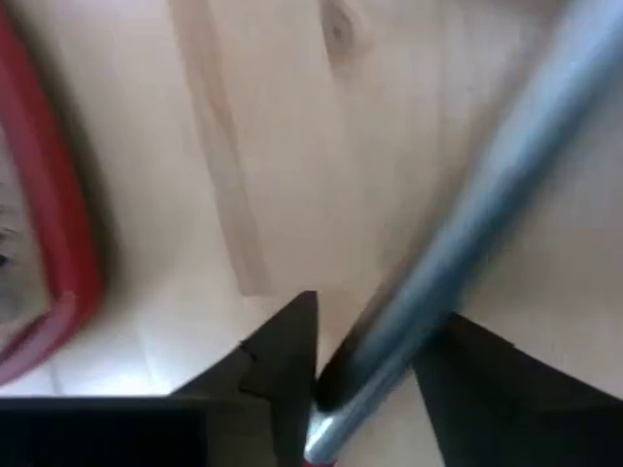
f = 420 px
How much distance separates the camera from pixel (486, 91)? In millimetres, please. It's about 102 mm away.
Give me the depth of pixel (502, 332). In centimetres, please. About 10.9 cm.
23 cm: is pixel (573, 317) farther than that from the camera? no
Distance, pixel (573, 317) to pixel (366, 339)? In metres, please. Close to 0.054 m.
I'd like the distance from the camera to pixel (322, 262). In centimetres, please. About 12.4 cm from the camera.
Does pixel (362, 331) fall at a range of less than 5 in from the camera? yes
